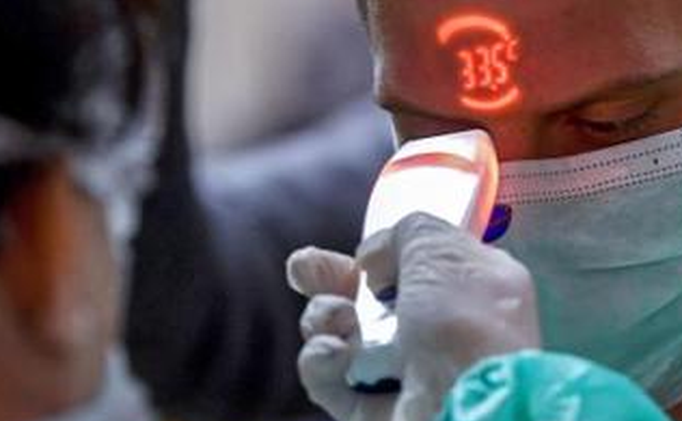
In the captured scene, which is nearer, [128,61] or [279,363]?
[128,61]

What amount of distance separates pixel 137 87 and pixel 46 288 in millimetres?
163

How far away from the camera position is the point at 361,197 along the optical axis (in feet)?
25.3

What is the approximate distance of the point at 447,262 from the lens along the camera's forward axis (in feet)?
11.8

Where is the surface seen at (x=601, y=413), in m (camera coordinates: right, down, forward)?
(0.18, 0.14, 3.32)

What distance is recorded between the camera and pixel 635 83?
14.2ft

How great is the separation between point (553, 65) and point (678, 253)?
0.23m

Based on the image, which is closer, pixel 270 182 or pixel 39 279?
pixel 39 279

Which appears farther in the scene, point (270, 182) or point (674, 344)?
point (270, 182)

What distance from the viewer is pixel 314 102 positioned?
9119mm

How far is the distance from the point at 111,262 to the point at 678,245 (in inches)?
61.8

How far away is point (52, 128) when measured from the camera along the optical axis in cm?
272

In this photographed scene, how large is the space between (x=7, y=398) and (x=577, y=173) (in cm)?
163

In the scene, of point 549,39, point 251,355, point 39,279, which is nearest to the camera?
point 39,279

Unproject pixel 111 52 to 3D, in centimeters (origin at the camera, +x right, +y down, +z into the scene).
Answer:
(-14, -9, 278)

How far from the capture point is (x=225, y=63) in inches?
474

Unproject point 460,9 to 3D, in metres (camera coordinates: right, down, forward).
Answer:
(0.11, -0.19, 4.42)

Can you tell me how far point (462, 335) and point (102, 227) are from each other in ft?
2.11

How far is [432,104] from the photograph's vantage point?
14.5ft

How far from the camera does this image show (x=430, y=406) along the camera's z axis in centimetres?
350

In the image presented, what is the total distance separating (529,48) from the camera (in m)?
4.34

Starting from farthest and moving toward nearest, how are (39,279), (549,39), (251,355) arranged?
(251,355), (549,39), (39,279)

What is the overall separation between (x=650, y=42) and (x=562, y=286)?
0.80 feet
